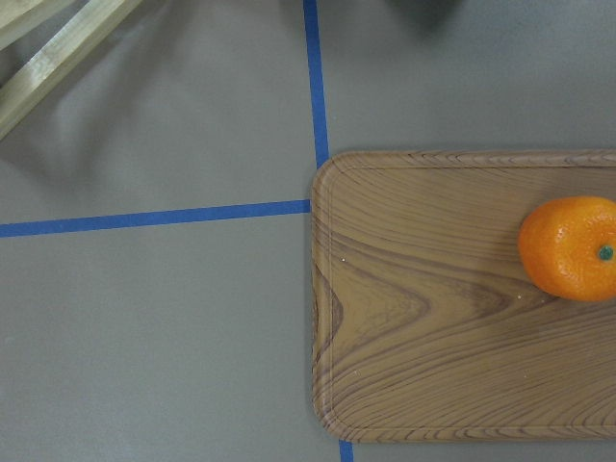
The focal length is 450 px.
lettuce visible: no
point column 66, row 39 z distance from camera: 33 cm
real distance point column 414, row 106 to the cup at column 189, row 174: not in this picture
lens-to-point column 82, row 427 distance: 35 cm
